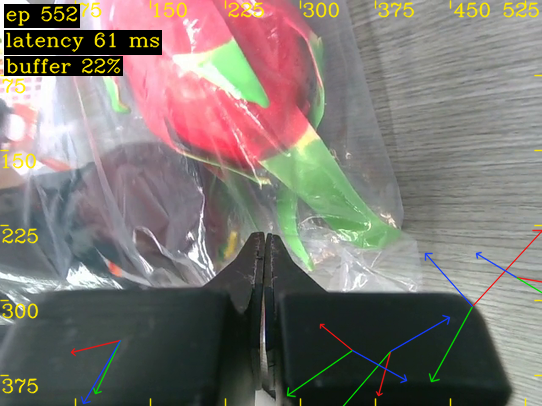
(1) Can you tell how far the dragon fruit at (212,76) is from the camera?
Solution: 14.5 centimetres
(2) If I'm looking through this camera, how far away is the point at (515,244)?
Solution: 14.2 centimetres
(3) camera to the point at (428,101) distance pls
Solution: 15.2 centimetres
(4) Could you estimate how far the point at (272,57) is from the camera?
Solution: 15.0 centimetres
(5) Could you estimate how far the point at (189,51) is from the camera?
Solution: 14.7 centimetres
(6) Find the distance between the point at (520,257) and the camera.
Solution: 14.2 centimetres
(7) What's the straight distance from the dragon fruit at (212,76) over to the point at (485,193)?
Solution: 13.1 centimetres
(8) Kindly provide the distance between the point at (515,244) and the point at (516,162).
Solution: 3.6 centimetres
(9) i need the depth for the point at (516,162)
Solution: 13.6 centimetres
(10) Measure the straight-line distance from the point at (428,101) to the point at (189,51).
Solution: 11.2 centimetres
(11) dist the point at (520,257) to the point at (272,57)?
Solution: 14.0 centimetres
